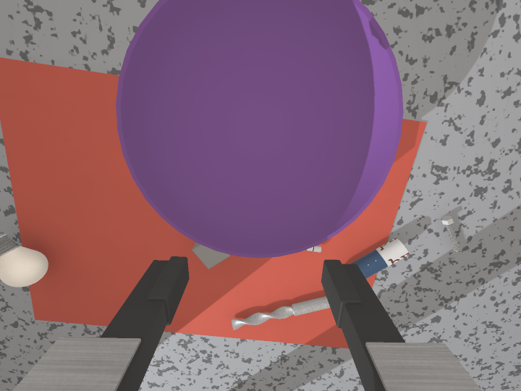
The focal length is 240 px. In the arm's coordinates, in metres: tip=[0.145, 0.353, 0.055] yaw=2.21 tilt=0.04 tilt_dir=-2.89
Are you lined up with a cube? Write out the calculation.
Cube: pixel (208, 255)
Spot straight below the gripper: (256, 188)
Offset right in the picture ≈ -0.045 m
Offset up in the picture ≈ -0.066 m
Picture right, in the arm's axes = (cos(yaw), sin(yaw)) = (cos(2.21), sin(2.21)) = (-0.597, 0.803)
Picture up, in the arm's axes = (-sin(yaw), cos(yaw)) = (-0.803, -0.597)
Move = offset right × picture right + offset up × picture up = -0.045 × (-0.597, 0.803) + (-0.066) × (-0.803, -0.597) = (0.080, 0.003) m
Target = tip + move = (0.145, 0.353) + (0.080, 0.003) = (0.225, 0.356) m
Distance to move = √(0.080² + 0.003²) = 0.080 m
Lined up (within 0.02 m)? 0.080 ≥ 0.02, so no
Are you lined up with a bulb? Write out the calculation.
Bulb: pixel (20, 263)
Spot straight below the gripper: (256, 188)
Offset right in the picture ≈ -0.229 m
Offset up in the picture ≈ -0.077 m
Picture right, in the arm's axes = (cos(yaw), sin(yaw)) = (cos(2.21), sin(2.21)) = (-0.597, 0.803)
Picture up, in the arm's axes = (-sin(yaw), cos(yaw)) = (-0.803, -0.597)
Move = offset right × picture right + offset up × picture up = -0.229 × (-0.597, 0.803) + (-0.077) × (-0.803, -0.597) = (0.199, -0.138) m
Target = tip + move = (0.145, 0.353) + (0.199, -0.138) = (0.344, 0.215) m
Distance to move = √(0.199² + (-0.138)²) = 0.242 m
Lined up (within 0.02 m)? 0.242 ≥ 0.02, so no
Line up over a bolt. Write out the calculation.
Bolt: pixel (450, 231)
Spot straight below the gripper: (256, 188)
Offset right in the picture ≈ 0.213 m
Offset up in the picture ≈ -0.046 m
Picture right, in the arm's axes = (cos(yaw), sin(yaw)) = (cos(2.21), sin(2.21)) = (-0.597, 0.803)
Picture up, in the arm's axes = (-sin(yaw), cos(yaw)) = (-0.803, -0.597)
Move = offset right × picture right + offset up × picture up = 0.213 × (-0.597, 0.803) + (-0.046) × (-0.803, -0.597) = (-0.090, 0.199) m
Target = tip + move = (0.145, 0.353) + (-0.090, 0.199) = (0.055, 0.552) m
Distance to move = √((-0.090)² + 0.199²) = 0.218 m
Already lined up (within 0.02 m)? 0.218 ≥ 0.02, so no
